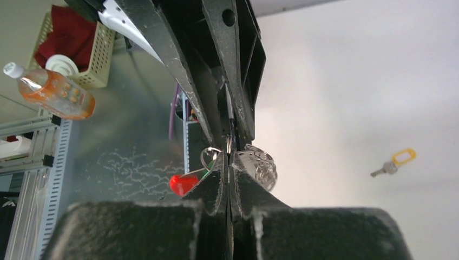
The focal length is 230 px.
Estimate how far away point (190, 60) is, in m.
0.157
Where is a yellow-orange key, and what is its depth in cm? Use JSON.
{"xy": [405, 155], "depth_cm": 48.1}
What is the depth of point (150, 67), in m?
0.678
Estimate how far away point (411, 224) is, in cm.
43.8
